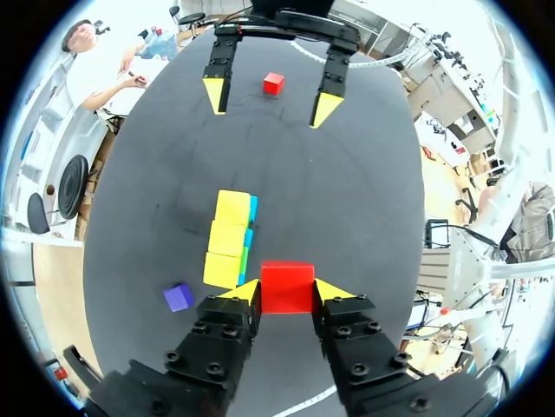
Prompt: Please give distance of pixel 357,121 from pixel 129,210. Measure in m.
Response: 0.464

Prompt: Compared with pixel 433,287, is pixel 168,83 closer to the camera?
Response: Yes

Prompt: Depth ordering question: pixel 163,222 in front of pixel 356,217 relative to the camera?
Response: Yes

